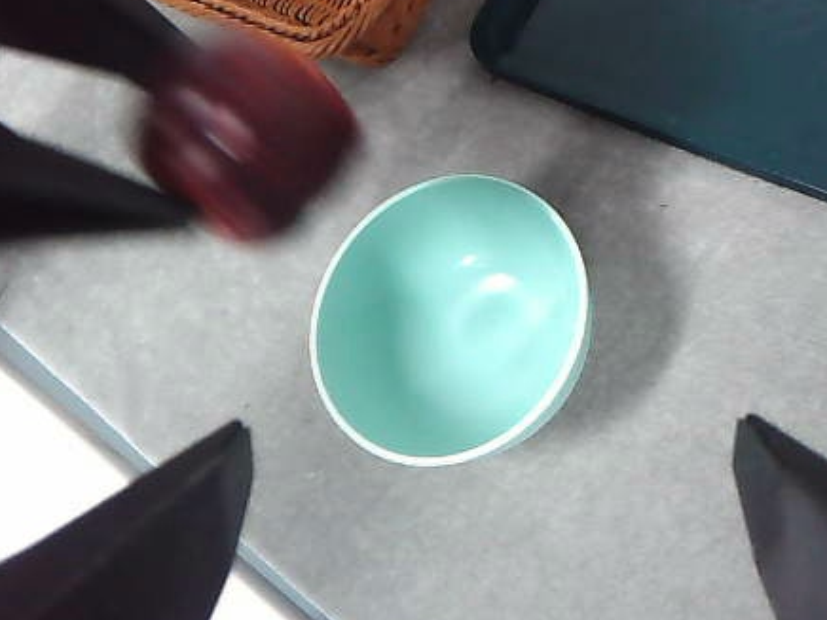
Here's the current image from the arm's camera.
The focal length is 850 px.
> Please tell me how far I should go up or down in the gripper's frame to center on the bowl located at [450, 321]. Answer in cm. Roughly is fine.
11 down
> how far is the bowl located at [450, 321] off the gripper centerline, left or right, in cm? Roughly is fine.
2 to the left
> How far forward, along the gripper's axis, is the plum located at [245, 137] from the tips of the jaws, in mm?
91
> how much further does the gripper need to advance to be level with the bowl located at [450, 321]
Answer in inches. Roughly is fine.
10
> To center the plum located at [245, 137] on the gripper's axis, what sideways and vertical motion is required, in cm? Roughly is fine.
6 to the left, 2 up
